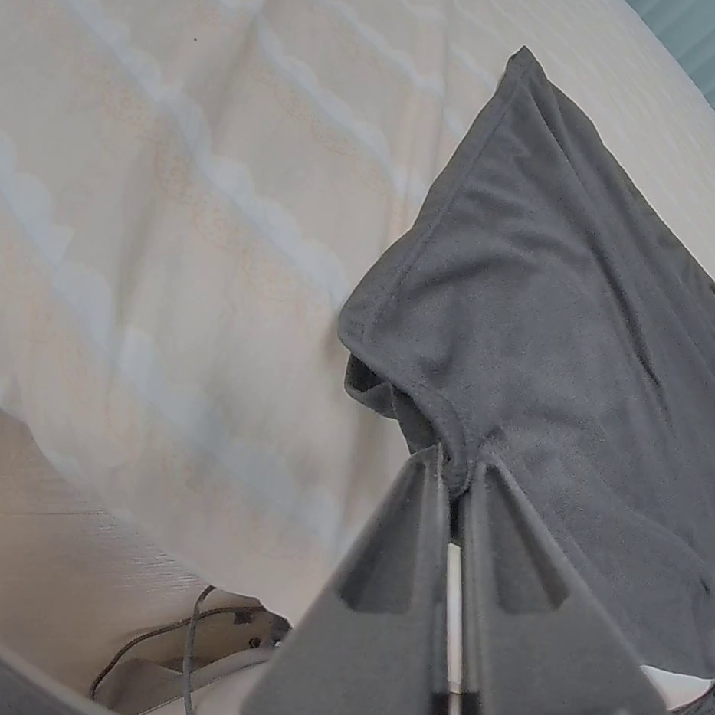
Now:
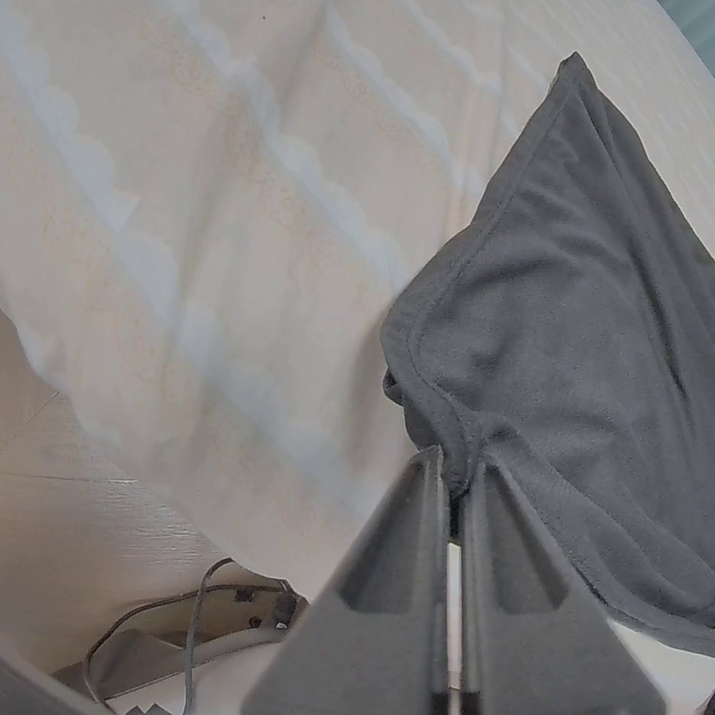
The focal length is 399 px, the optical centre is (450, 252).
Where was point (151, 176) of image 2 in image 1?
[85, 208]
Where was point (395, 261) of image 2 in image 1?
[333, 273]
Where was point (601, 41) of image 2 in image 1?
[553, 33]
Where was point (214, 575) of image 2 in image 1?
[207, 600]
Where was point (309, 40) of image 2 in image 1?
[241, 58]
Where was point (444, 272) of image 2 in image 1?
[384, 280]
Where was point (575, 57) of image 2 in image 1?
[524, 51]
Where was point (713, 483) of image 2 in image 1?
[695, 469]
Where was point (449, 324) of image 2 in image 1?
[391, 332]
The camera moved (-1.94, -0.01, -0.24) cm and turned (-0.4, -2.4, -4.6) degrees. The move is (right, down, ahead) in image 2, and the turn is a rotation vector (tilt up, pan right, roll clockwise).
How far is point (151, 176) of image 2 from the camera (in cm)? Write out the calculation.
In image 1: (85, 208)
Lens distortion: too large to triangulate
Depth ≈ 12.1 cm
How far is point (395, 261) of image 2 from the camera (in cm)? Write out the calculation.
In image 1: (333, 273)
Lens distortion: small
With the camera's turn undone = (333, 273) rotated by (0.4, 2.4, 4.6) degrees = (350, 261)
Disparity in x = 350 - 395 = -45 px
Pixels from centre = 350 - 450 = -100 px
Depth = (focal length · move right - pixels from centre · move ahead) / disparity = (399 · (-1.94) - (-100) · (-0.24)) / (-45) = (-774.06 - 24) / (-45) = -798.06 / (-45) = 17.7 cm
